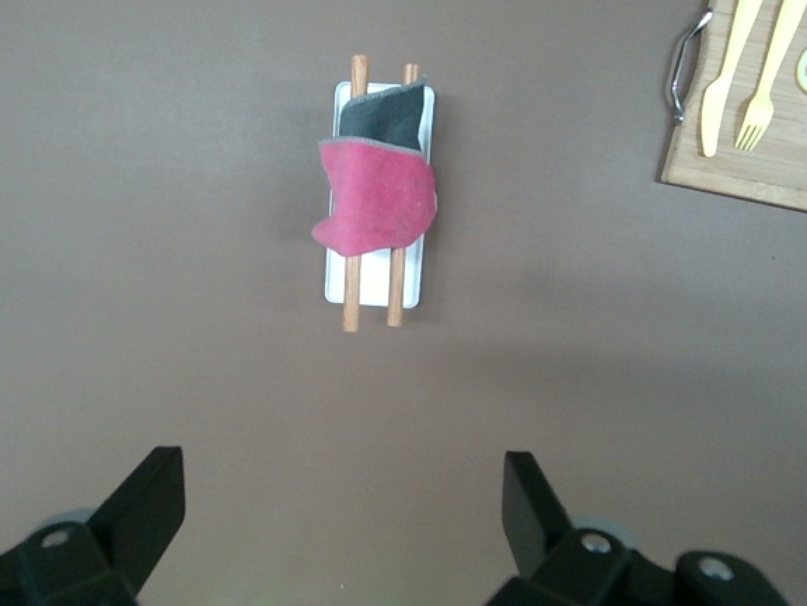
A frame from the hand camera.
How much further along its pointing direction must the tool tip go to reach the level of the white tray at pixel x=370, y=293? Reply in plain English. The forward offset of the white tray at pixel x=370, y=293 from the gripper's fingertips along the gripper's pointing direction is 0.433 meters.
